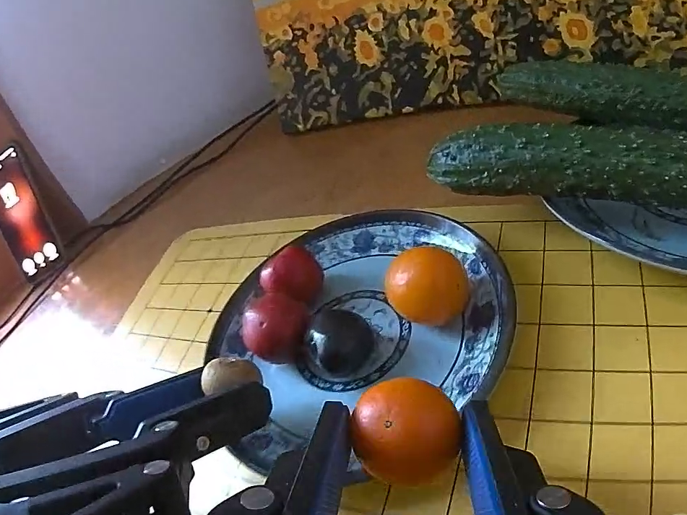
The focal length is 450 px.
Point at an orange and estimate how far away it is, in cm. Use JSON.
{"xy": [405, 425], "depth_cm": 10.8}
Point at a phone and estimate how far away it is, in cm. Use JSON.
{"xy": [44, 256], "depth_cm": 38.4}
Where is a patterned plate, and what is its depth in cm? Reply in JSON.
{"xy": [461, 357], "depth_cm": 17.8}
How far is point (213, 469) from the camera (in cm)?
17.8
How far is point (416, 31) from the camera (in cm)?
31.2
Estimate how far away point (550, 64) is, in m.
0.244
